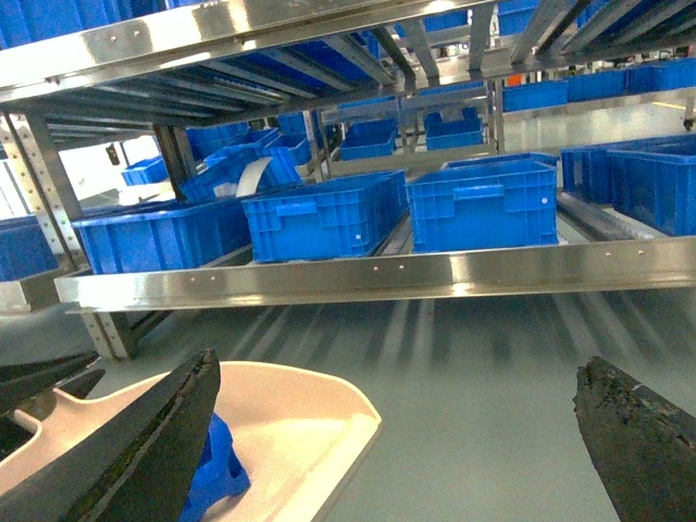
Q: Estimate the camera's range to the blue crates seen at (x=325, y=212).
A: 1053 millimetres
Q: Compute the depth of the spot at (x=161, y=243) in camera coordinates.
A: 1111 millimetres
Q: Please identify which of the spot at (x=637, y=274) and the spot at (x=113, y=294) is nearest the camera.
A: the spot at (x=637, y=274)
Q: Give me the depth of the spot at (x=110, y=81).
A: 955 millimetres
